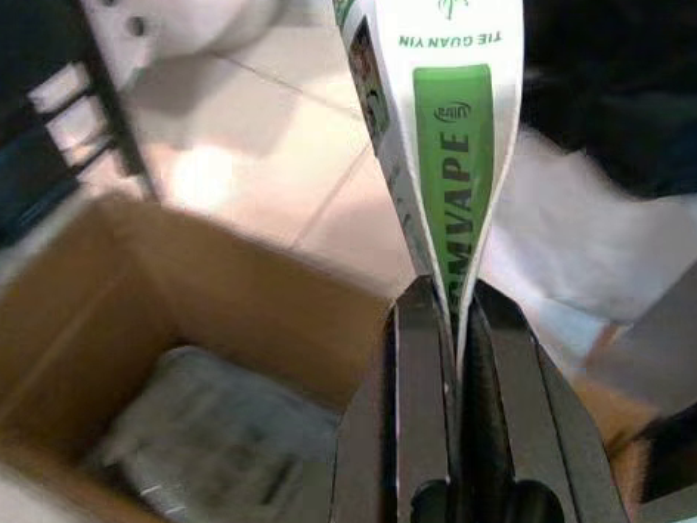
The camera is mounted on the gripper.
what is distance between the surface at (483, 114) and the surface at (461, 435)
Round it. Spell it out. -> six centimetres
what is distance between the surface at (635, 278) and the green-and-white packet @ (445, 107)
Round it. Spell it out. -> fifty-one centimetres
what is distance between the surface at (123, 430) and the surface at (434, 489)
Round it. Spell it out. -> sixty-two centimetres
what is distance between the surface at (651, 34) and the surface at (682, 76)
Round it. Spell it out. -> three centimetres
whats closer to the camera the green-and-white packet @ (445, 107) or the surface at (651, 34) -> the green-and-white packet @ (445, 107)
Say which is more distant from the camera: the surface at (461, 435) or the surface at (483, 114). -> the surface at (483, 114)
